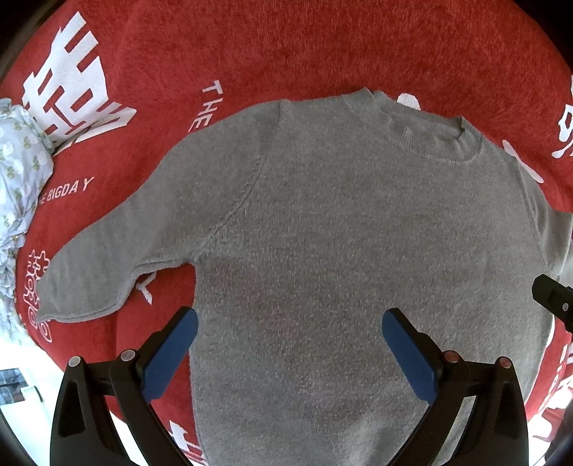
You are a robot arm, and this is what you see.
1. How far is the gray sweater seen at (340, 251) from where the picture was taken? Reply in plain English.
The camera is 6.4 inches from the gray sweater seen at (340, 251).
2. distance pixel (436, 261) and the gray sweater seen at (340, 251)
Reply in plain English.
My estimate is 3.3 inches.
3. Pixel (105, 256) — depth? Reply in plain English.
Pixel (105, 256) sits about 8.3 inches away.
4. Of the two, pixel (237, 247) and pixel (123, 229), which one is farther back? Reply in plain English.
pixel (123, 229)
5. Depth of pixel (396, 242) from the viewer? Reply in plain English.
I'd say 6.3 inches.
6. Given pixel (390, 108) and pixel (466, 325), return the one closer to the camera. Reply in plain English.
Pixel (466, 325) is closest.
